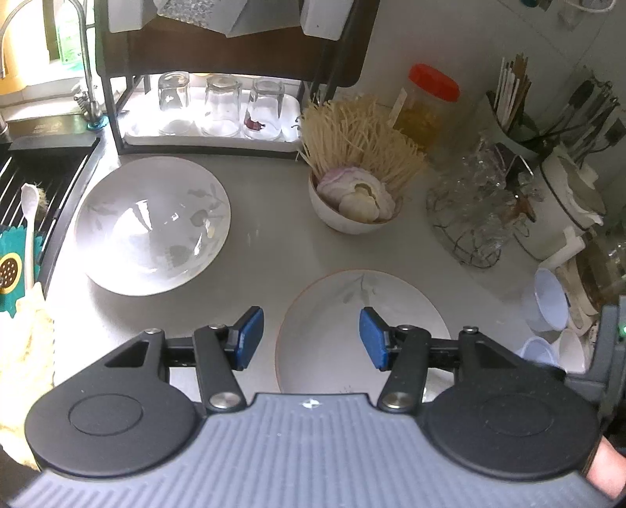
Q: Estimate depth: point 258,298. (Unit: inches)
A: around 12.0 inches
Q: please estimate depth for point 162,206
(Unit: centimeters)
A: around 32.6 centimeters
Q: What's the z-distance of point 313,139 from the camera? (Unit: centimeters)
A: around 32.0 centimeters
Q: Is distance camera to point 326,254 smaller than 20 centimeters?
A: no
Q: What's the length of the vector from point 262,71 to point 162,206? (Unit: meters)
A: around 0.225 meters
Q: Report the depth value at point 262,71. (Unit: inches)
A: around 13.7 inches
